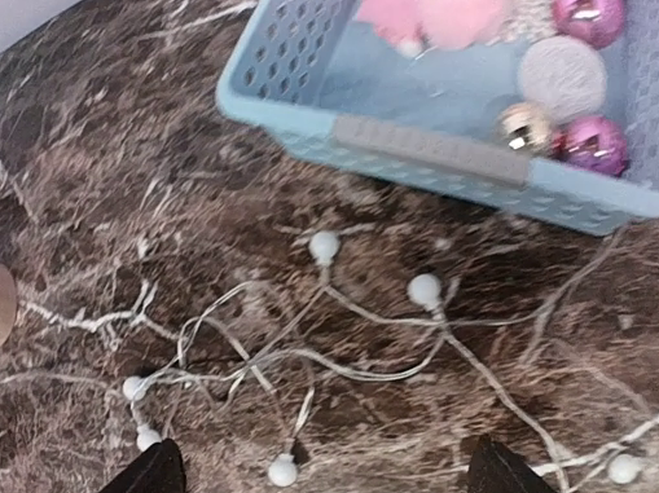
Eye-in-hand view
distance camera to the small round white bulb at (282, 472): 22.6 centimetres
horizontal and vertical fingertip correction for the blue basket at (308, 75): Left: 1.1 centimetres, up: 6.9 centimetres
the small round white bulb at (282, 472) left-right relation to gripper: Left
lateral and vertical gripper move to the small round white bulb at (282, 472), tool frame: Left: 2.4 centimetres, down: 12.6 centimetres
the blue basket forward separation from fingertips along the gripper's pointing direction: 21.8 centimetres
